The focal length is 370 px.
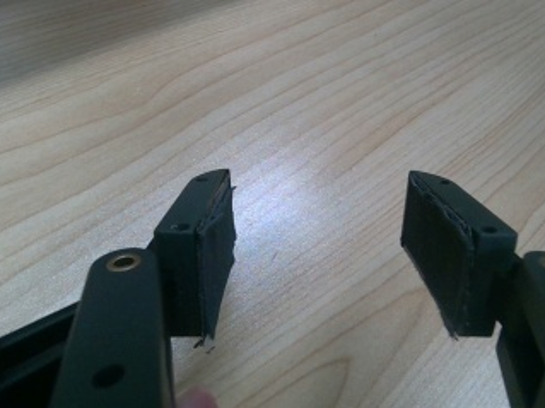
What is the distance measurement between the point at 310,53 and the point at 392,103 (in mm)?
46

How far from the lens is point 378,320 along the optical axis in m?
0.13

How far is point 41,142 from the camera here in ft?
0.45

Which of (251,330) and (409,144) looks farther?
(409,144)

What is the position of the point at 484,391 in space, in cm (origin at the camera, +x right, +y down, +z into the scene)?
(7.2, 6.4, 12.1)

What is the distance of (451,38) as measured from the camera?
0.650 feet

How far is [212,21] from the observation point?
6.86 inches

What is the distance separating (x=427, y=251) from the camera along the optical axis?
0.299 ft

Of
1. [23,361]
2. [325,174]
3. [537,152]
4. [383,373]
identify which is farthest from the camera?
[537,152]

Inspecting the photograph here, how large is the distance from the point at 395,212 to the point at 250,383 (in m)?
0.08

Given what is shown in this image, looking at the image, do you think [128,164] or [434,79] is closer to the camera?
[128,164]

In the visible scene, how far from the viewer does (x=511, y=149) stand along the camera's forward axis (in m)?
0.17

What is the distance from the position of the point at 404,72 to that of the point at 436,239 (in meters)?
0.12

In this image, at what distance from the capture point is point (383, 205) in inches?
5.75

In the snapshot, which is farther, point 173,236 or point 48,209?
point 48,209

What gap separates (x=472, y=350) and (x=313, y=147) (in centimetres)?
9.6

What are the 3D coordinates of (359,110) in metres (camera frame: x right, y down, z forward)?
(0.040, -0.043, 0.166)

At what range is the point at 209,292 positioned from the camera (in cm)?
8.3

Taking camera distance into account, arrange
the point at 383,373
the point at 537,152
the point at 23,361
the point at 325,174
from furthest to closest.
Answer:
the point at 537,152, the point at 325,174, the point at 383,373, the point at 23,361

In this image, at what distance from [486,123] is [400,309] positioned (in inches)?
4.23

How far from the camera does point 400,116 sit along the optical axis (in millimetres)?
168

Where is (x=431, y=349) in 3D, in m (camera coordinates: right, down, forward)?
(0.055, 0.050, 0.125)
